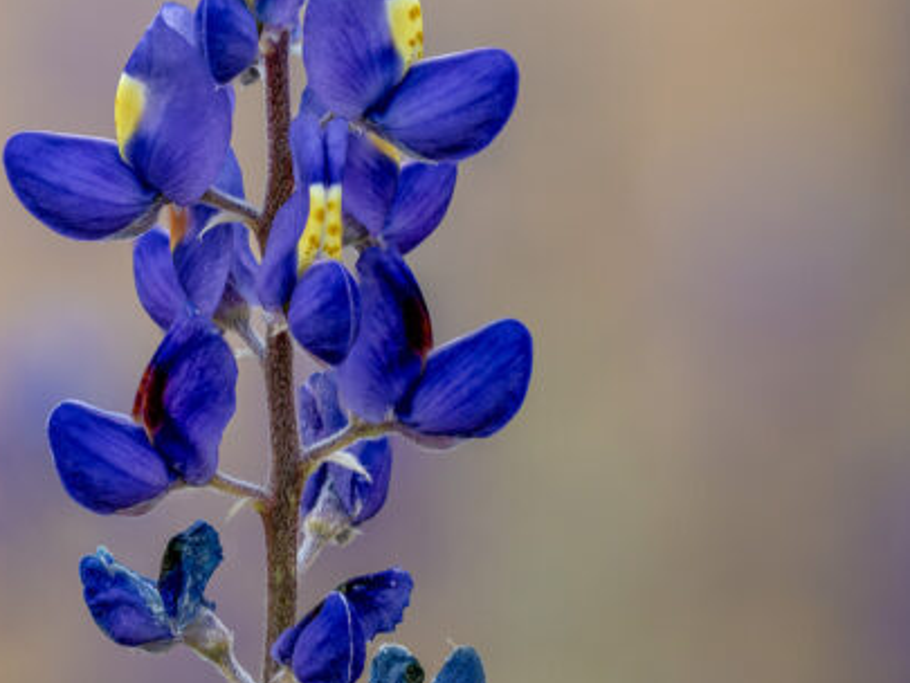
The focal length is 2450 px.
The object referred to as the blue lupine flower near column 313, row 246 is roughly 0.5in long.
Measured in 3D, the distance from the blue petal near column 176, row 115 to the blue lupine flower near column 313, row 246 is 0.4in.
